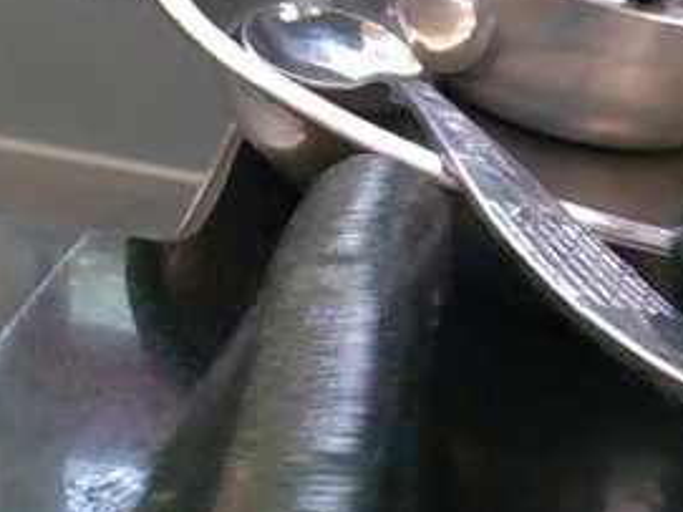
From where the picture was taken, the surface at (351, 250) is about 7.7 centimetres away.
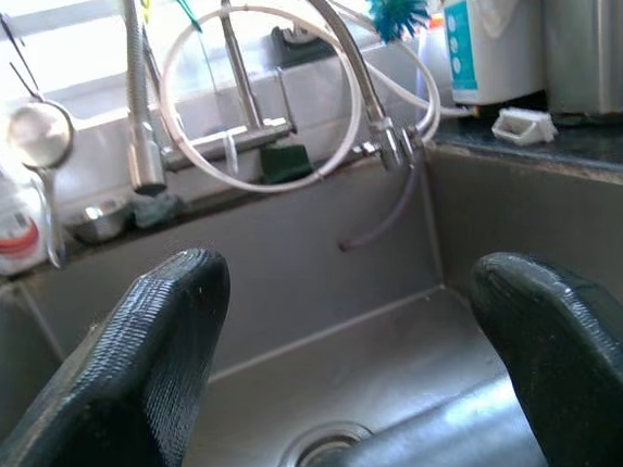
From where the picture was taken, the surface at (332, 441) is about 44.4 centimetres away.
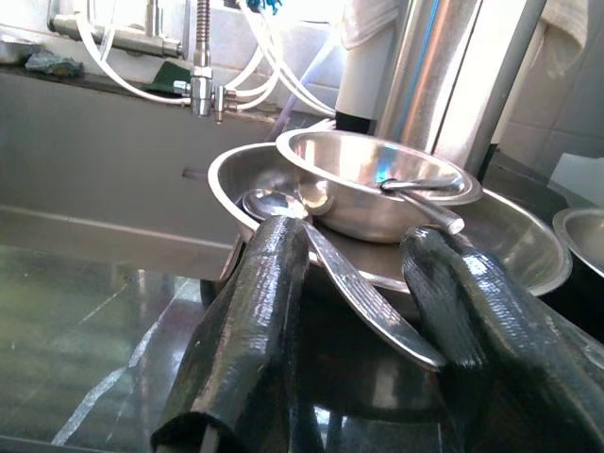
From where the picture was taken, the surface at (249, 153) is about 23.3 centimetres away.
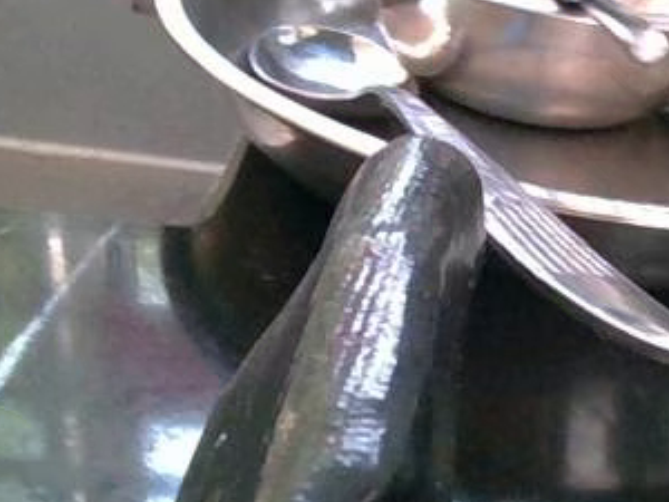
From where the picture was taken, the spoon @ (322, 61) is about 21.2 centimetres away.
